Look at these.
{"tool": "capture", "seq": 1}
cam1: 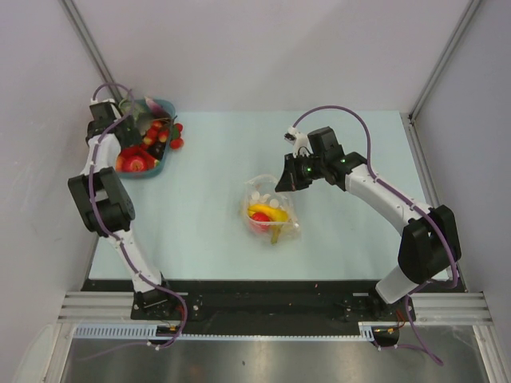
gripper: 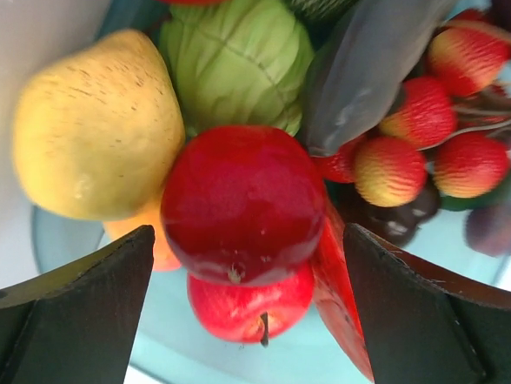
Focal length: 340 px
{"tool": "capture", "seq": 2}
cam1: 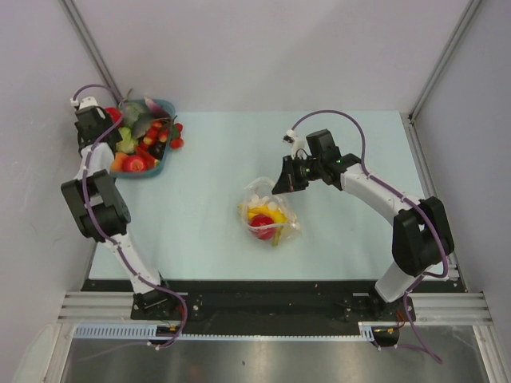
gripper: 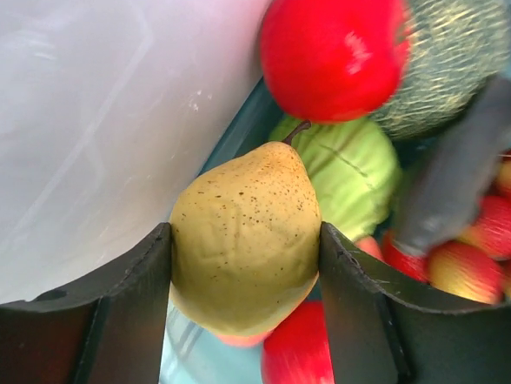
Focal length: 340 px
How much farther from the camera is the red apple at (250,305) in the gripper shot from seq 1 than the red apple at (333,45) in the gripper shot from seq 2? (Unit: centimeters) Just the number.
3.0
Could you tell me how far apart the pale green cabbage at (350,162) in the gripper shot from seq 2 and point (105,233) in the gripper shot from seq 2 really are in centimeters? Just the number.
13.5
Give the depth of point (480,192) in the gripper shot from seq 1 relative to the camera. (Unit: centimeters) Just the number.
19.7
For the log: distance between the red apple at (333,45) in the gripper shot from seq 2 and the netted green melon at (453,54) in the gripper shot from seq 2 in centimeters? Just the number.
8.8
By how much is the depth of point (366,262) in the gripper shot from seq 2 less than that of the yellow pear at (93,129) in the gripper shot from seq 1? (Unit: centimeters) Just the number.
2.0
